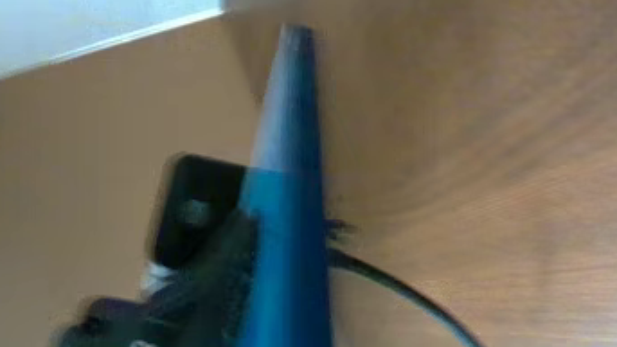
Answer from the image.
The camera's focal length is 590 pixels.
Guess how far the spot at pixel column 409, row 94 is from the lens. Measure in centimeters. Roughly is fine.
45 centimeters
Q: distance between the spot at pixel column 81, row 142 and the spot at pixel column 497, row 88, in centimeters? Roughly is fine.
68 centimeters
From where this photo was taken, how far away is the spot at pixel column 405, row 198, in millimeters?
508 millimeters
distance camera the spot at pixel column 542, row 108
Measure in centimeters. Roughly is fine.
32 centimeters
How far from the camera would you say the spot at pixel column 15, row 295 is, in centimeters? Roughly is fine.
78 centimeters
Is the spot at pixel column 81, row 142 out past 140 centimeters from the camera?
No
